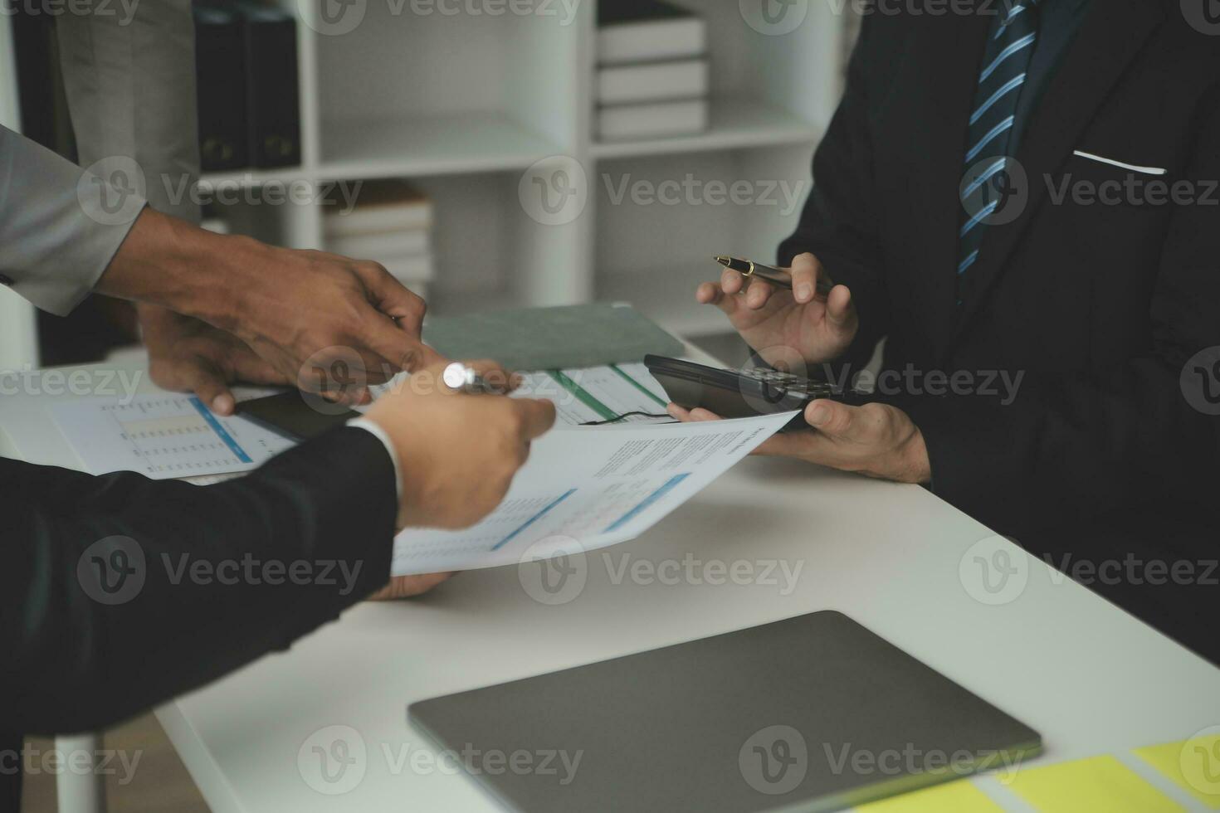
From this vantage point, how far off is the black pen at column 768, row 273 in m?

About 1.78 m.

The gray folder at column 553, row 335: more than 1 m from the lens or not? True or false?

True.

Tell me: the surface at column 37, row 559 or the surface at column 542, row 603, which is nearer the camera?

The surface at column 37, row 559.

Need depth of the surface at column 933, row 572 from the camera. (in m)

About 1.53 m.

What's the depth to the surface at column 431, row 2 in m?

About 2.89 m.

